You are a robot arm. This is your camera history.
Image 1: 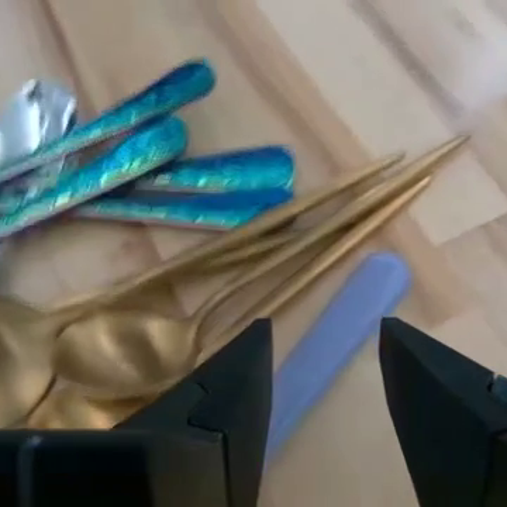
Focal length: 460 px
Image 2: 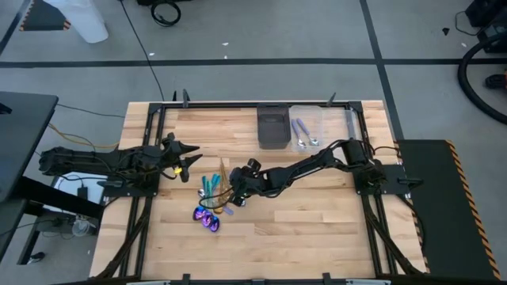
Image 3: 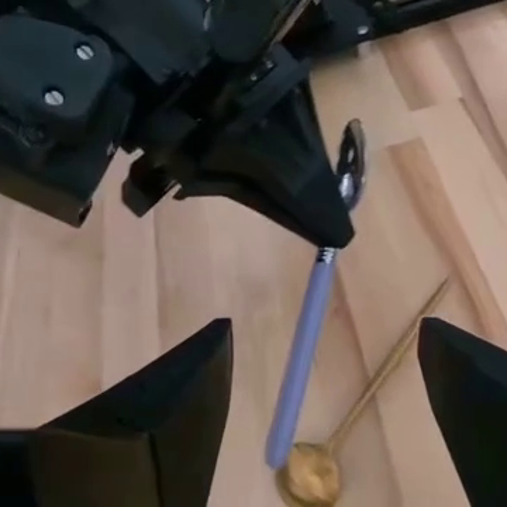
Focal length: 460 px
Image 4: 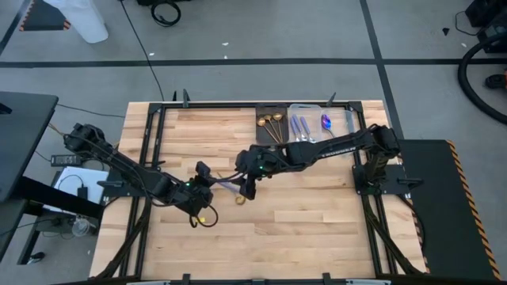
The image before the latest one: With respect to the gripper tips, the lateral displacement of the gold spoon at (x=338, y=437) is 1.8 centimeters to the right.
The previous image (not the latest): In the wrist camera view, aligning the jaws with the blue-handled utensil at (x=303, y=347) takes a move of 0.6 centimeters to the left and 4.5 centimeters down.
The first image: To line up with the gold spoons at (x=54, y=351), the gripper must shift left.
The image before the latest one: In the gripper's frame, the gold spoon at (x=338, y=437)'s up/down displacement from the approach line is 14.3 centimeters down.
